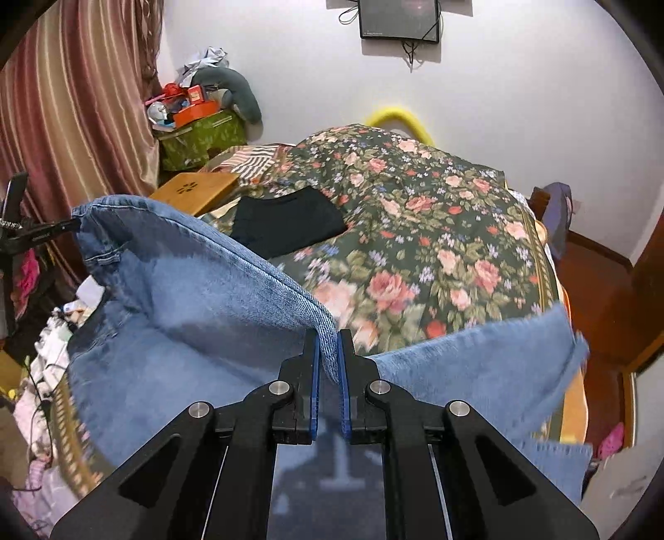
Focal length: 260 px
What depth does the camera see the spot at pixel (314, 352) at?
[A] 51 mm
[B] 387 mm
[C] 100 mm
[D] 197 mm
C
Give the depth of the spot at pixel (285, 266) relative to the camera.
[A] 112 mm
[B] 190 mm
[C] 549 mm
[D] 323 mm
D
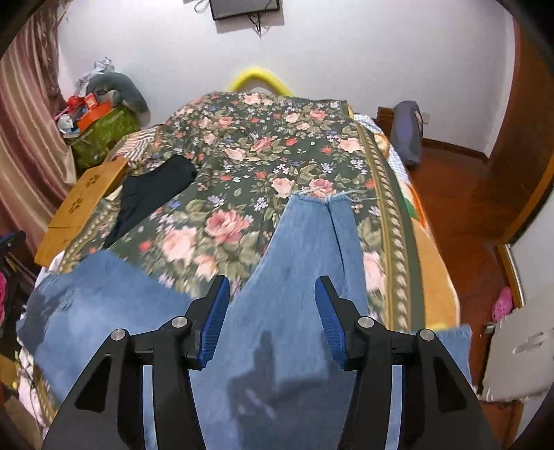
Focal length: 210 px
What depth does the camera see the spot at pixel (212, 389) at?
[A] 159 mm
[B] 274 mm
[C] 92 mm
A
Give the depth of the spot at pixel (318, 327) relative to the camera.
[A] 332 mm
[B] 553 mm
[C] 199 mm
[D] 120 mm
C
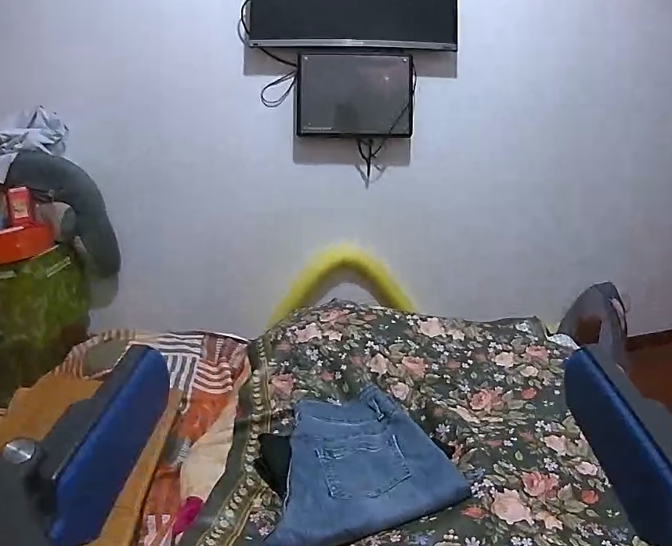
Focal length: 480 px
What depth does the camera see the spot at pixel (463, 207) at?
[A] 1727 mm
[B] 2463 mm
A
Give the depth of the spot at pixel (508, 200) relative to the camera.
[A] 1726 mm
[B] 889 mm
A
